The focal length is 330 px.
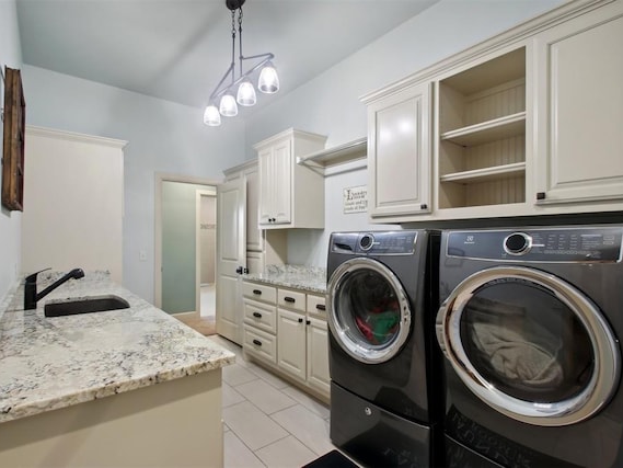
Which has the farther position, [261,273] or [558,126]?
[261,273]

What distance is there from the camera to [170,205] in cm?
509

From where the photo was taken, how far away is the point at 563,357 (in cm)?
120

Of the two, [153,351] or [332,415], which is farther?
[332,415]

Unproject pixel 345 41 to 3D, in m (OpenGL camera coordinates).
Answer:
(0.28, 1.64, -2.81)

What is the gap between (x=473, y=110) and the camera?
7.15ft

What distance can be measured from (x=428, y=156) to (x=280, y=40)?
1665mm

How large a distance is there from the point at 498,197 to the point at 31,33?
12.3 ft

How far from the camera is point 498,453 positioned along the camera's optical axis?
4.32ft

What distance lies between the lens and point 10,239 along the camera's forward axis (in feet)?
5.91

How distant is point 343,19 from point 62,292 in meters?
2.86

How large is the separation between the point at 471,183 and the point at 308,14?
1.70 metres

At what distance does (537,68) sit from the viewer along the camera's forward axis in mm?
1609

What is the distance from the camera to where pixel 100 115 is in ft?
11.3

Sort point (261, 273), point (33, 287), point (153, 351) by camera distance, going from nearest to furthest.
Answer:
point (153, 351), point (33, 287), point (261, 273)

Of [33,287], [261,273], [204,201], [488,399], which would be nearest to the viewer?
[488,399]

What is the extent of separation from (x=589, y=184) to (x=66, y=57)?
4.01m

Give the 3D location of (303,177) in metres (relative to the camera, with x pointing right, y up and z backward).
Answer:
(-0.08, 0.54, -3.12)

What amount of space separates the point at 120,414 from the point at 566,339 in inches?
56.6

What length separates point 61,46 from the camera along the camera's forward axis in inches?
109

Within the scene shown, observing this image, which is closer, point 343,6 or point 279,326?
point 343,6

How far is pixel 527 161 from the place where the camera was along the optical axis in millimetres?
1645

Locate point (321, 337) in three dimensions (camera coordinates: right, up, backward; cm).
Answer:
(7, -76, -242)
